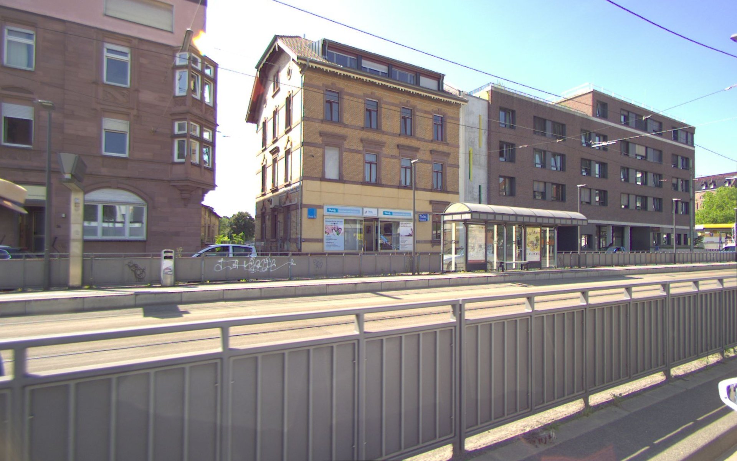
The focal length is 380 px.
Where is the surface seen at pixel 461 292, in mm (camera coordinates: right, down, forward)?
(2803, 1771, 11703)

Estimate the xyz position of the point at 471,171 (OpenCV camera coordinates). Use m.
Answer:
(8.42, -4.98, 31.68)

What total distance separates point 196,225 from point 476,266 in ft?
49.0

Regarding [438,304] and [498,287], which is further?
[498,287]

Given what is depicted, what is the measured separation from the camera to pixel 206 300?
9.63 m

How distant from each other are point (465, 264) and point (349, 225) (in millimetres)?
10757

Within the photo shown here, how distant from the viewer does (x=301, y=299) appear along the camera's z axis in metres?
10.00

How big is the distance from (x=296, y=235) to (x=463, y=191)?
1475 cm

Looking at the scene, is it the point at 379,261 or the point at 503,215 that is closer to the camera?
the point at 379,261

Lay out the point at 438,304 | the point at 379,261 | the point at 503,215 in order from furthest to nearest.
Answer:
1. the point at 503,215
2. the point at 379,261
3. the point at 438,304

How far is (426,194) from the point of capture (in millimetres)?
29050

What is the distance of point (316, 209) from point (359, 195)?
11.0ft

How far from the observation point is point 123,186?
1909 cm

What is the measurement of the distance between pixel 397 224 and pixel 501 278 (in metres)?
12.8

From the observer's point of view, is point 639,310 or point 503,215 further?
point 503,215

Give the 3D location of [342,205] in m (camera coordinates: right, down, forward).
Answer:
(-1.90, -1.80, 25.42)

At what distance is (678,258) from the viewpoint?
1149 inches

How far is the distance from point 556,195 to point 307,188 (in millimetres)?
26577

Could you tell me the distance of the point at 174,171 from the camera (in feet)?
65.3

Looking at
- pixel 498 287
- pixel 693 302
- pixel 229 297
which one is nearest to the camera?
pixel 693 302

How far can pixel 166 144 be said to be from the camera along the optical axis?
20034 mm

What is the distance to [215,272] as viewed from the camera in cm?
1219

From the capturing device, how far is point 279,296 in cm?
1046
